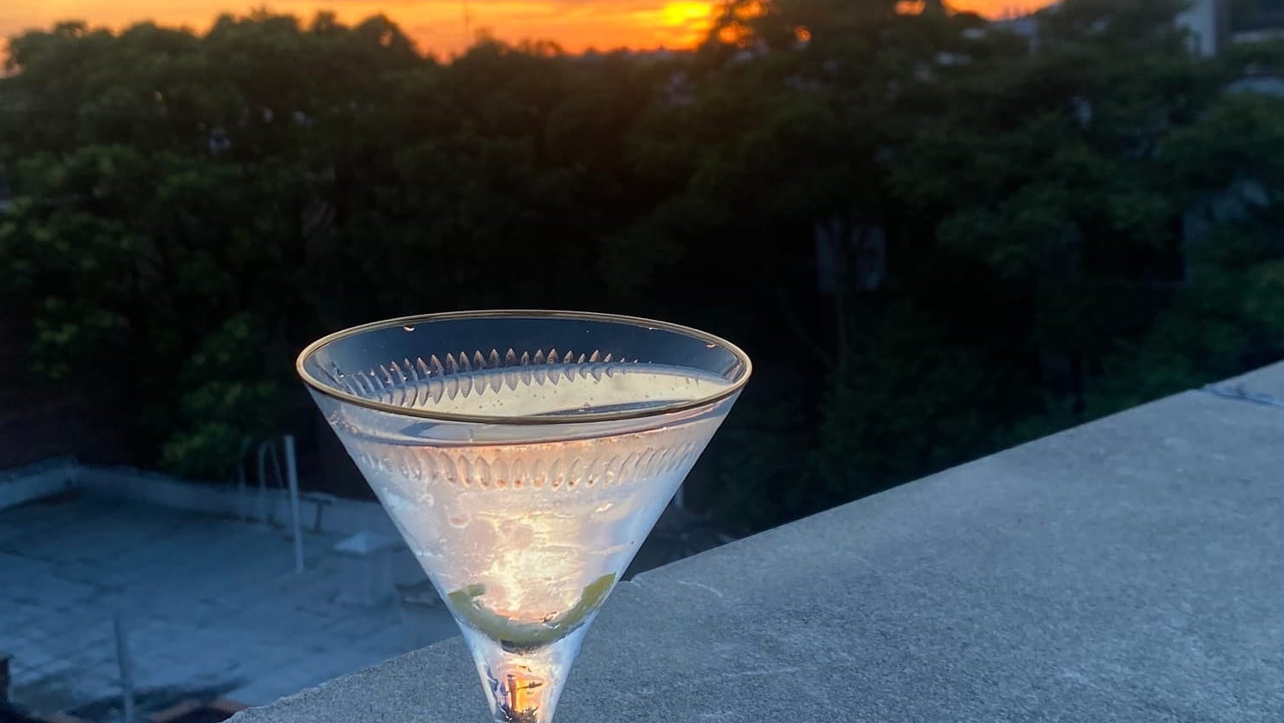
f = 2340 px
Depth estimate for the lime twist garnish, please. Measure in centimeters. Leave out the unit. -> 54.3
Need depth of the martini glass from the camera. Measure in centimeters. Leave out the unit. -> 53.5
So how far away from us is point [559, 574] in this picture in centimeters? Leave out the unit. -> 53.2
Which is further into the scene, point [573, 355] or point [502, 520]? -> point [573, 355]
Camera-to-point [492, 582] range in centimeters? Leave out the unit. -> 53.4
